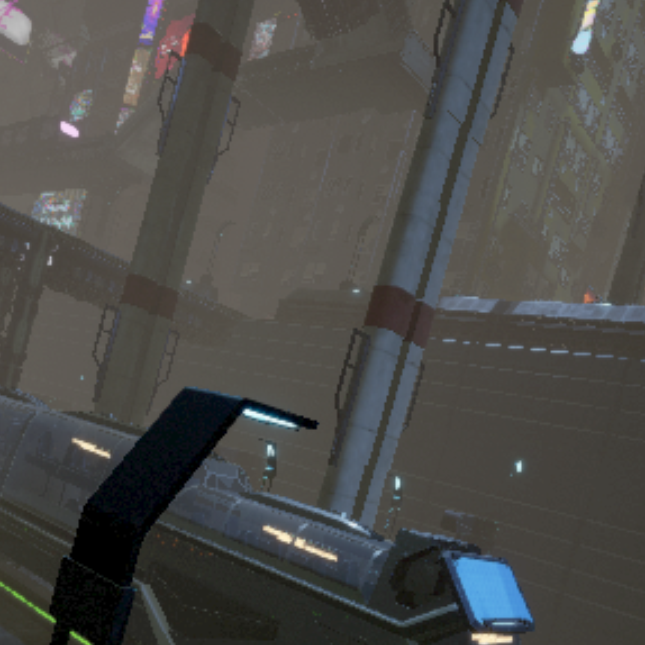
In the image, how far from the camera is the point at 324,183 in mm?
53451

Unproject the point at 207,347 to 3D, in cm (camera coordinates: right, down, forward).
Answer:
(-673, 154, 4152)

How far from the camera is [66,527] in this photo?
1777cm

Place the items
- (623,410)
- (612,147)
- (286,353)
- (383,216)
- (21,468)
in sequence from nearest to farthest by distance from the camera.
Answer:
(21,468) → (623,410) → (286,353) → (383,216) → (612,147)

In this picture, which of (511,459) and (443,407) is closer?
(511,459)

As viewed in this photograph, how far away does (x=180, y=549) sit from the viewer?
47.5 feet

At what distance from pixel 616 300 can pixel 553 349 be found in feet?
12.8

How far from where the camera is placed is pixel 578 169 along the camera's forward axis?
186 ft

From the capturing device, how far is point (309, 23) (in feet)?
130

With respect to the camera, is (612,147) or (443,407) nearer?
(443,407)

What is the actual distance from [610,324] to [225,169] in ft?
132

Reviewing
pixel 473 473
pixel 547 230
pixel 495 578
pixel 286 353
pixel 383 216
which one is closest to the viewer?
pixel 495 578

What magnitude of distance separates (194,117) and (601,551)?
21.2 metres

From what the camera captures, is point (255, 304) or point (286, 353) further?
point (255, 304)

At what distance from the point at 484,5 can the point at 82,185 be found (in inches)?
1826

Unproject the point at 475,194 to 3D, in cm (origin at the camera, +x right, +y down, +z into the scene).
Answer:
(862, -712, 4820)

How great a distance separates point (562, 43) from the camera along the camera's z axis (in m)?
48.2

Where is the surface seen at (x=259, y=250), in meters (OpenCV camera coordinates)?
(-4.99, -4.96, 55.19)

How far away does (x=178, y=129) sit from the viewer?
2665 centimetres

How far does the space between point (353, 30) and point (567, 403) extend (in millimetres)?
22365

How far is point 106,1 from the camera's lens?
262 feet

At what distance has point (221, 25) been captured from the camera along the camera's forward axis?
2792 centimetres

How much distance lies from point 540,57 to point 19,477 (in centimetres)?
4050
